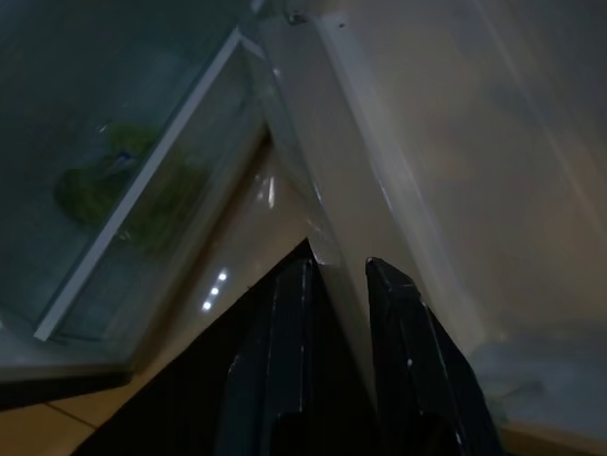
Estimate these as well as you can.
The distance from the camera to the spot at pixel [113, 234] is 20in.
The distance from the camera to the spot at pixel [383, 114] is 14in.
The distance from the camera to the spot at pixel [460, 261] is 12in.
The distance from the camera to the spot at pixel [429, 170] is 14in.
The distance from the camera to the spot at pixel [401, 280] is 4in.
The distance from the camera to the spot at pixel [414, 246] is 12in.
